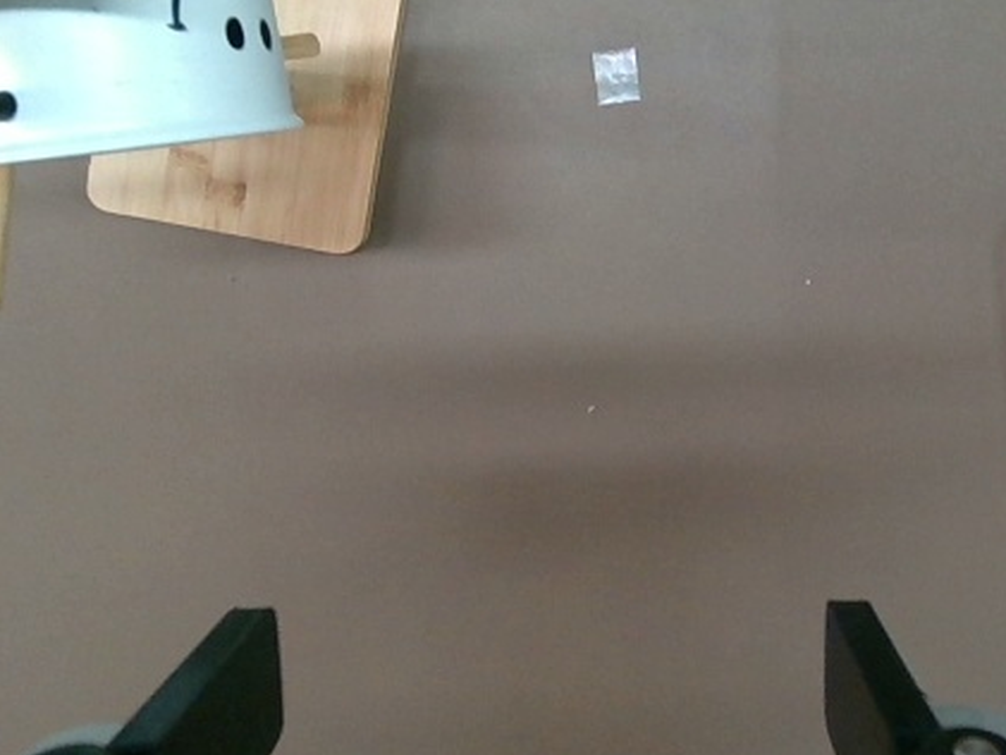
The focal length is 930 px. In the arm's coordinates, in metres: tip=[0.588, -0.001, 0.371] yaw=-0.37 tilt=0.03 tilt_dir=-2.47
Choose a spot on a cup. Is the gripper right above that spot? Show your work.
Cup: at (118, 37)
Spot straight below the gripper: (610, 307)
Offset right in the picture: about -0.122 m
Offset up in the picture: about 0.118 m
Picture right, in the arm's axes = (cos(yaw), sin(yaw)) = (cos(-0.37), sin(-0.37)) = (0.932, -0.362)
Picture up, in the arm's axes = (-sin(yaw), cos(yaw)) = (0.362, 0.932)
Move = offset right * picture right + offset up * picture up = -0.122 * (0.932, -0.362) + 0.118 * (0.362, 0.932) = (-0.071, 0.154) m
Goal = tip + move = (0.588, -0.001) + (-0.071, 0.154) = (0.517, 0.153) m
Distance to move = sqrt((-0.071)^2 + 0.154^2) = 0.170 m
Lined up (within 0.02 m)? 0.170 >= 0.02, so no
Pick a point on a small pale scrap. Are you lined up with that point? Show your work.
Small pale scrap: at (617, 80)
Spot straight below the gripper: (610, 307)
Offset right in the picture: about 0.006 m
Offset up in the picture: about 0.131 m
Picture right, in the arm's axes = (cos(yaw), sin(yaw)) = (cos(-0.37), sin(-0.37)) = (0.932, -0.362)
Picture up, in the arm's axes = (-sin(yaw), cos(yaw)) = (0.362, 0.932)
Move = offset right * picture right + offset up * picture up = 0.006 * (0.932, -0.362) + 0.131 * (0.362, 0.932) = (0.053, 0.120) m
Goal = tip + move = (0.588, -0.001) + (0.053, 0.120) = (0.641, 0.119) m
Distance to move = sqrt(0.053^2 + 0.120^2) = 0.131 m
Lined up (within 0.02 m)? 0.131 >= 0.02, so no
